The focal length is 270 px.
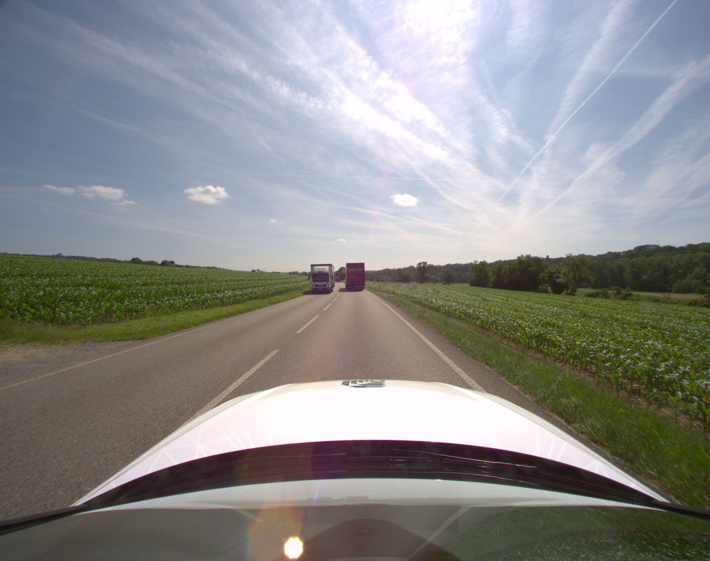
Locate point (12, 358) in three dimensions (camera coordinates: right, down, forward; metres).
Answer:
(-7.66, 1.72, 5.85)

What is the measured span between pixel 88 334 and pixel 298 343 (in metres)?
6.59

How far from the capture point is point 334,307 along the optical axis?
1505 cm

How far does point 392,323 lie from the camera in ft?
30.6

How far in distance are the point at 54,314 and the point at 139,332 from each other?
498cm

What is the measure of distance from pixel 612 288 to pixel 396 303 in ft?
265

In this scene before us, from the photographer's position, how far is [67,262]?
37.2m

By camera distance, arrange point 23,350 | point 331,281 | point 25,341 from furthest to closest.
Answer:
point 331,281 > point 25,341 > point 23,350

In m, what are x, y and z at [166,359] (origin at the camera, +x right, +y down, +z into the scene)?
(-3.92, 1.61, 5.39)

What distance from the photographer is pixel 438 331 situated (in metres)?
7.65

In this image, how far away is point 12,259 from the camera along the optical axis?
99.8 ft

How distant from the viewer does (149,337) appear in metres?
7.75

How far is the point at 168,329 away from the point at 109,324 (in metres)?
4.15

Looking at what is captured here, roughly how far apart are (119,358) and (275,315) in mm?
6697

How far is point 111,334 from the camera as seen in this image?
787 cm

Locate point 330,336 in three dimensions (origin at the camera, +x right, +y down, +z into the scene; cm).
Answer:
(-82, 156, 731)

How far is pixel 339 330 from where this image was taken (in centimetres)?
794

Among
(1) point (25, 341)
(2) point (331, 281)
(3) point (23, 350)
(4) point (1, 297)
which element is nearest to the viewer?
(3) point (23, 350)

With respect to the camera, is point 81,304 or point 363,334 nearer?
point 363,334

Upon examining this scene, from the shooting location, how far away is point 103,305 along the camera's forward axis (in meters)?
10.7

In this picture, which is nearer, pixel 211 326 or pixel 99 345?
pixel 99 345

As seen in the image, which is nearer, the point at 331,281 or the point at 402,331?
the point at 402,331

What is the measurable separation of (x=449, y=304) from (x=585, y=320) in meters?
7.16
